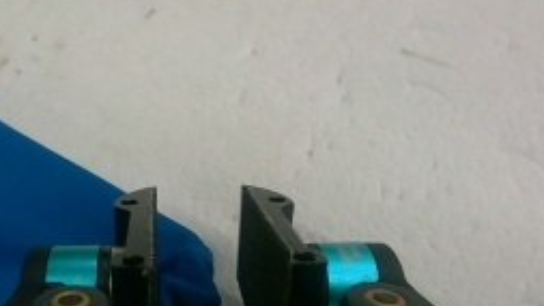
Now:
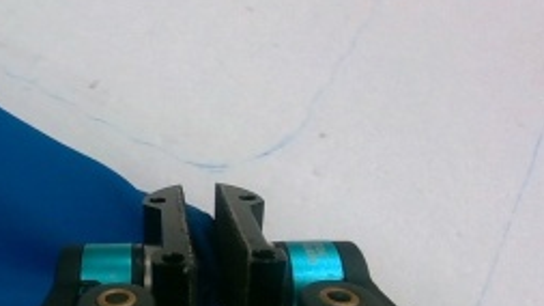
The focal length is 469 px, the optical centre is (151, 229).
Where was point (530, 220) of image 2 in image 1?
out of view
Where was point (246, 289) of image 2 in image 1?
on the gripper
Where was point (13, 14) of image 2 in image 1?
out of view
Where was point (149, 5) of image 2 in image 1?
out of view
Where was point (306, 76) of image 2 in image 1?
out of view
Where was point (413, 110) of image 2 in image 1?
out of view
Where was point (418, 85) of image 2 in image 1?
out of view
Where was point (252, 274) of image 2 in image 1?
on the gripper
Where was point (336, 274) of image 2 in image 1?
on the gripper
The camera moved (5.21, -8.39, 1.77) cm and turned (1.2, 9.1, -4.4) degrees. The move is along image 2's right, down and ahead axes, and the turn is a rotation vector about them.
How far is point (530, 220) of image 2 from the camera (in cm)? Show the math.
Match in image 1: out of view, so can't triangulate
Depth by eye ≈ 14.4 cm
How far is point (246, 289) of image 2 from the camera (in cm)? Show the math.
Match in image 1: it moves with the camera, so can't triangulate
Depth by eye ≈ 8.4 cm
